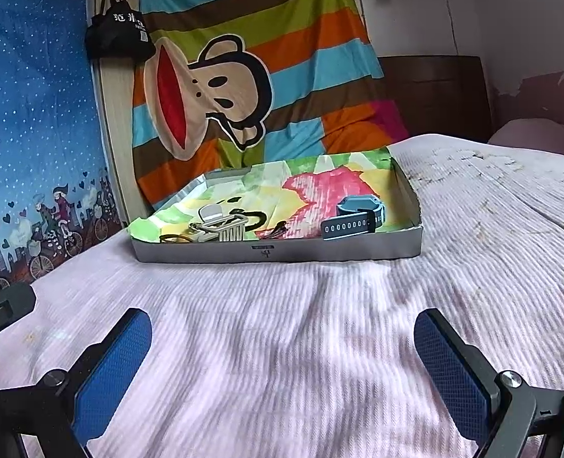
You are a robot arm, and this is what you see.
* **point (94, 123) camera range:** 109 cm.
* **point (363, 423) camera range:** 14 cm.
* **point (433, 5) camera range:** 128 cm.
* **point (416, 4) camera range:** 131 cm.
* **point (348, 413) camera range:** 15 cm.
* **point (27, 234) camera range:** 73 cm.
